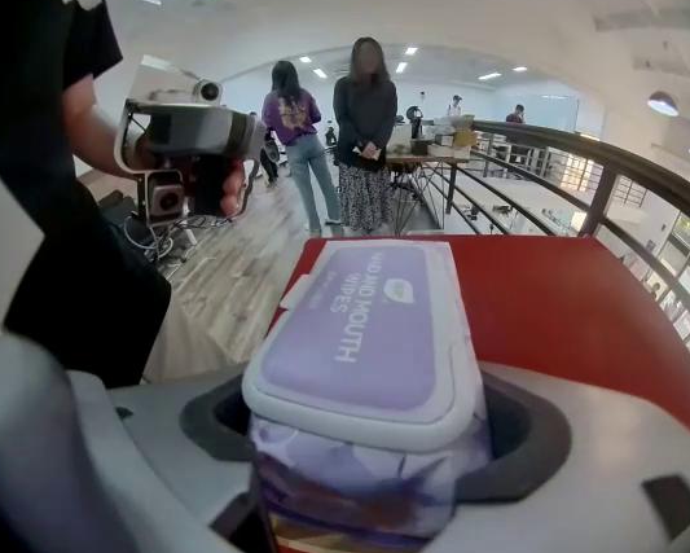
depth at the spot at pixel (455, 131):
1.01 metres.
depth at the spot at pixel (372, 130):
1.08 metres.
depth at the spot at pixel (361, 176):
1.33 metres.
